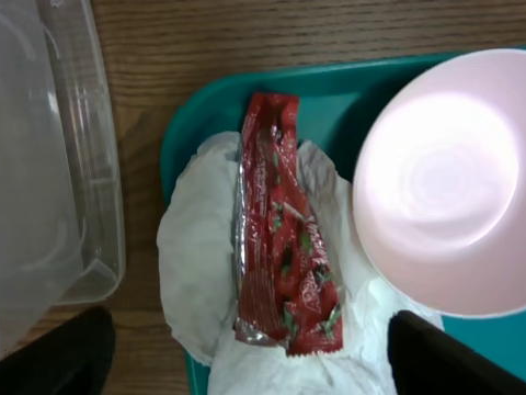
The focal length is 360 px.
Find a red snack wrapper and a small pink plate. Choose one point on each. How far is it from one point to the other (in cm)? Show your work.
Red snack wrapper: at (278, 229), depth ≈ 19.0 cm
Small pink plate: at (477, 175), depth ≈ 19.5 cm
Offset across the image ≈ 11.4 cm
Depth offset = 19.5 - 19.0 = 0.5 cm
Distance = √(offset across the image² + depth offset²) = √(11.4² + 0.5²) = 11.4 cm
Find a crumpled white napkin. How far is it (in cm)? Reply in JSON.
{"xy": [197, 263], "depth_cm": 19.2}
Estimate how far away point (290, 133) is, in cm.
18.9
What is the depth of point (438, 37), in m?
0.19
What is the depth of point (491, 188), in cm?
19.5
